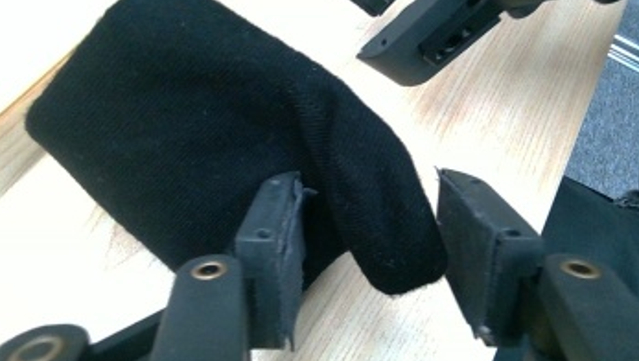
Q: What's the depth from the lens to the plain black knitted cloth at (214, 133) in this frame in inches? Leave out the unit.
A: 4.4
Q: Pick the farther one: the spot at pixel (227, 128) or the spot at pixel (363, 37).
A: spot at pixel (363, 37)
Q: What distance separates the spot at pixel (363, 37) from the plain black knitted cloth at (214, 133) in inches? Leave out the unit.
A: 4.1
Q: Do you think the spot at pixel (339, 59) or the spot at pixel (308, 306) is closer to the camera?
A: spot at pixel (308, 306)
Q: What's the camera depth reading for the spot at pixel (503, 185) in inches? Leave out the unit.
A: 6.3
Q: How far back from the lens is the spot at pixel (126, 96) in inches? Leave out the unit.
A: 4.3
